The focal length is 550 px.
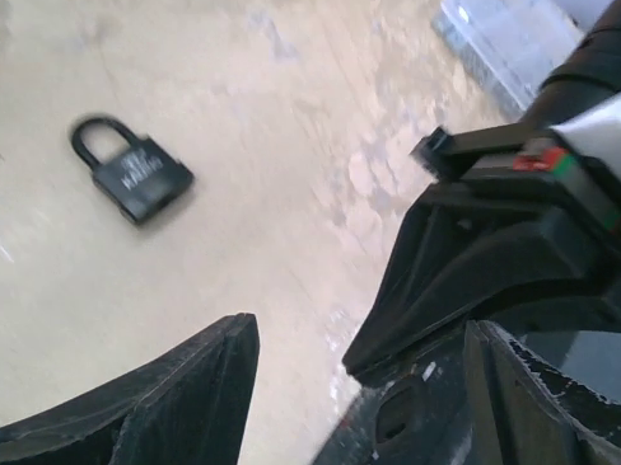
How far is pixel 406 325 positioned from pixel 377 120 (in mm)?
363

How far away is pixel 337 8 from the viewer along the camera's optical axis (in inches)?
22.16

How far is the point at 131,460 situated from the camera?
0.08 metres

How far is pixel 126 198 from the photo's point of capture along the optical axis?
0.41 m

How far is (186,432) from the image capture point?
10.0 centimetres

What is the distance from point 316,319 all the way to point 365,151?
168mm

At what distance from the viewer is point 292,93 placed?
51.5 cm

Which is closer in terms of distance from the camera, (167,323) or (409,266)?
(409,266)

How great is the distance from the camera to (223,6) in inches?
20.57

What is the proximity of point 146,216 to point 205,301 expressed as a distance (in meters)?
0.08

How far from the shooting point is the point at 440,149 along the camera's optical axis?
0.22 m

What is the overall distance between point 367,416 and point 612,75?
0.34 metres

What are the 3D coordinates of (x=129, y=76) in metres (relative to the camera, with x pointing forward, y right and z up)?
(0.474, -0.146, 0.127)

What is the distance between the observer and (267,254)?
0.46 metres

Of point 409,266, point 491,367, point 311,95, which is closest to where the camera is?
point 491,367

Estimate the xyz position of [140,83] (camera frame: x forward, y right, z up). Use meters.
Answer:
(0.474, -0.137, 0.123)

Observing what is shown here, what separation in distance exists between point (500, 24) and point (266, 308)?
0.40m

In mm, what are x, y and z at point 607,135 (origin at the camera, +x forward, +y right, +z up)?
(128, 74, 24)

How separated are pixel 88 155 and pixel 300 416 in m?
0.25

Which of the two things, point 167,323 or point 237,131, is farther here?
point 237,131

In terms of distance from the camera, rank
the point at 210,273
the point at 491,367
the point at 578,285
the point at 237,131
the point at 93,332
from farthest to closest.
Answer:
the point at 237,131, the point at 210,273, the point at 93,332, the point at 578,285, the point at 491,367

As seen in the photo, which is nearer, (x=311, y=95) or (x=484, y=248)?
(x=484, y=248)

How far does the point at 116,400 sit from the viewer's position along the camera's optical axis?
0.09 m
